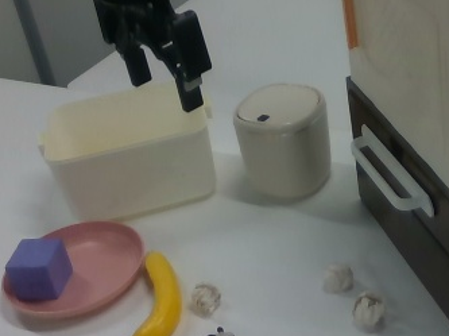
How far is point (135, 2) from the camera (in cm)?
73.9
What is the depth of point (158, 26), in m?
0.755
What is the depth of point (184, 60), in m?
0.748
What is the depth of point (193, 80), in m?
0.781
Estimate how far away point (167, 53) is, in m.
0.768
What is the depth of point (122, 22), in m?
0.785
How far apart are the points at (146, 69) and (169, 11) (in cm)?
11.7
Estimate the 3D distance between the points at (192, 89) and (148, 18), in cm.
7.7
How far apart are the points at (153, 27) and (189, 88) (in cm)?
6.6
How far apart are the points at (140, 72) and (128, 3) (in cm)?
12.8
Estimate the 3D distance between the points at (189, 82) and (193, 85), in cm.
0.8
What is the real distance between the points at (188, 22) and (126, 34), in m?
0.093
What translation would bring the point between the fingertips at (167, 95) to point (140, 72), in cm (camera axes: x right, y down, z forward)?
-3.2, -2.6, 2.1
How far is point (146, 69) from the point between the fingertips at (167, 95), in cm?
4.7
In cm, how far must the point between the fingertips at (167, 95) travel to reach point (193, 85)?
6.1
